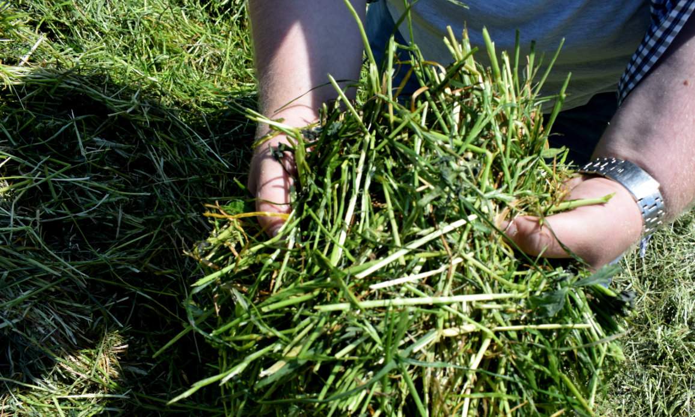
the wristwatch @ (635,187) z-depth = 721 millimetres
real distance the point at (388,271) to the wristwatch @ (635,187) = 224 millimetres
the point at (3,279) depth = 914 millimetres
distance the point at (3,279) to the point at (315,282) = 432 millimetres
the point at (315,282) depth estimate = 624 millimetres
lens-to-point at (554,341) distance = 629 millimetres
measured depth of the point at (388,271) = 631 millimetres
